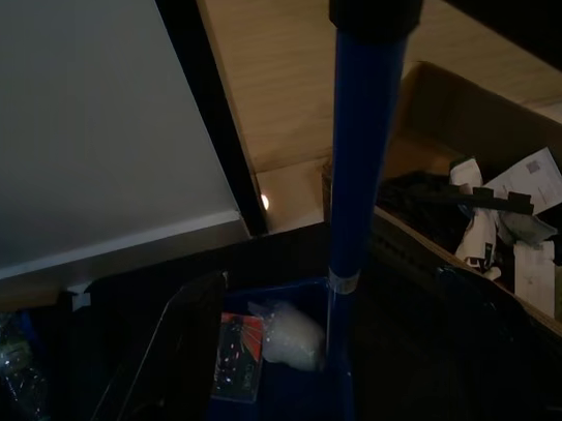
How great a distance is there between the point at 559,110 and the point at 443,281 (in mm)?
864

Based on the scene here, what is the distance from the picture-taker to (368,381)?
597mm

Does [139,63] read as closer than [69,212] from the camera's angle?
Yes

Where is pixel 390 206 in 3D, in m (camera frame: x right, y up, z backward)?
(0.176, 0.006, -0.671)

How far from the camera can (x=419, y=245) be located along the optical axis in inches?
21.25

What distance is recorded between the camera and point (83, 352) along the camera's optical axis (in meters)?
0.65

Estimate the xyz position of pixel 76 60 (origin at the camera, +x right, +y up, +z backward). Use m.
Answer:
(-0.186, 0.136, -0.389)

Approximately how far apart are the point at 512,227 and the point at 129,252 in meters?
0.59

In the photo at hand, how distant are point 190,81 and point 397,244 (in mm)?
356

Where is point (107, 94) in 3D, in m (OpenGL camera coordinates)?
(-0.173, 0.116, -0.428)

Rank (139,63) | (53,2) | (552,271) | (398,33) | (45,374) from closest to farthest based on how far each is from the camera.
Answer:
1. (398,33)
2. (53,2)
3. (139,63)
4. (552,271)
5. (45,374)

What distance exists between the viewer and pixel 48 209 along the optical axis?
56.0 cm

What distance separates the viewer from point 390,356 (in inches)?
24.06

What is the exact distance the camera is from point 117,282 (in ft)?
2.34

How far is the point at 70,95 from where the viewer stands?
16.53 inches

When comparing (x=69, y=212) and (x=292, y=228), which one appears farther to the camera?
(x=292, y=228)

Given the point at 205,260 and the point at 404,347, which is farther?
the point at 205,260

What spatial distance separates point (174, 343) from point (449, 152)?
771 mm

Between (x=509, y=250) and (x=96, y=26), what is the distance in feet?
1.97

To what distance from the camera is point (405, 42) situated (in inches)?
3.83

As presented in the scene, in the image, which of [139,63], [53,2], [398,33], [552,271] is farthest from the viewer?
[552,271]

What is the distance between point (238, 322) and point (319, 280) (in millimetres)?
136

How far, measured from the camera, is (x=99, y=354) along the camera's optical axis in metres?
0.64
